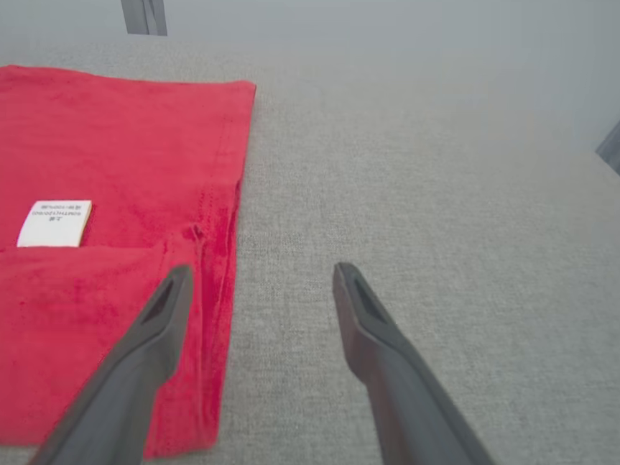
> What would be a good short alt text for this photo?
Gripper fingers above a grey surface beside folded red cloth.
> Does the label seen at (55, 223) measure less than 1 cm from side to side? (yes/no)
no
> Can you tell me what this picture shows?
A folded piece of red fabric with a white tag lies on a plain grey surface, with two dark gripper fingers reaching in from the bottom.
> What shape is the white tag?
Roughly rectangular
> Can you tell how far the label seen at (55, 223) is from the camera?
approx. 16.1 cm
